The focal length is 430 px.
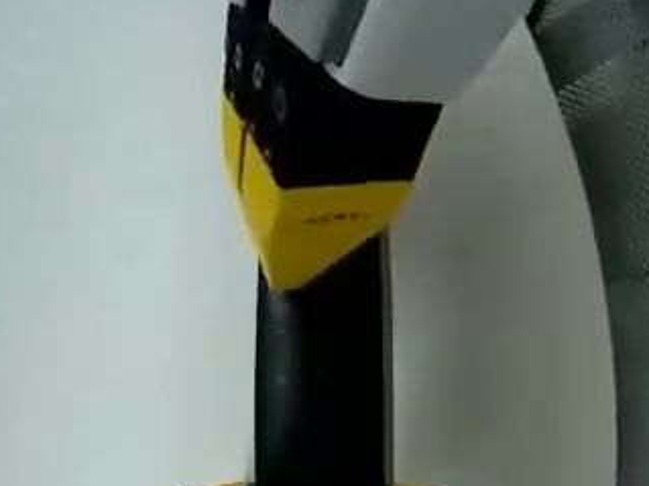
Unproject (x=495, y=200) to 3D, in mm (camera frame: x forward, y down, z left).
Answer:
(157, -17, -66)

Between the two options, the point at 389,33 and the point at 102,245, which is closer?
the point at 389,33

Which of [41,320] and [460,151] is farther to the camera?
[460,151]

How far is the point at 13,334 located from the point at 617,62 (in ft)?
0.933

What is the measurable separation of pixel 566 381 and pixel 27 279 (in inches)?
8.19

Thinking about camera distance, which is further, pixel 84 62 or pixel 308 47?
pixel 84 62

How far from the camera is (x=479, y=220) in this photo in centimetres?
15.4

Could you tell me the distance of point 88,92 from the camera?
0.540 ft

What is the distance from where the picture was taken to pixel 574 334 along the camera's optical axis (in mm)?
142

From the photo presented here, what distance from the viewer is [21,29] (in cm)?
18.0

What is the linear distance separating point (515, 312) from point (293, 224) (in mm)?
101

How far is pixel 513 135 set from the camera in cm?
16.8

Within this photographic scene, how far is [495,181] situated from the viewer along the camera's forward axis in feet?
0.523

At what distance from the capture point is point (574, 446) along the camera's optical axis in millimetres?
128

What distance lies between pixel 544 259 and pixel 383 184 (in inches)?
4.22

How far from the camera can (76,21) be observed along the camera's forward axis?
0.180 metres

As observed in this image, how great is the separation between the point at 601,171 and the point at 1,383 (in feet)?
0.897

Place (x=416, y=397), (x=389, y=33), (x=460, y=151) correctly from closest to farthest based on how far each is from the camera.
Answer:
(x=389, y=33) < (x=416, y=397) < (x=460, y=151)

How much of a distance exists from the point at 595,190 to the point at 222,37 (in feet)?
0.613

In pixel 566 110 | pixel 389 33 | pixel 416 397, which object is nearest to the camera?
pixel 389 33

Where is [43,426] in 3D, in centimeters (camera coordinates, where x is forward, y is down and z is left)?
(12.1, 6.4, 10.2)

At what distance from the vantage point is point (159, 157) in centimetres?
15.5

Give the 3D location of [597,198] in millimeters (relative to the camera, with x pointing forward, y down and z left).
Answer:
(174, -23, -129)
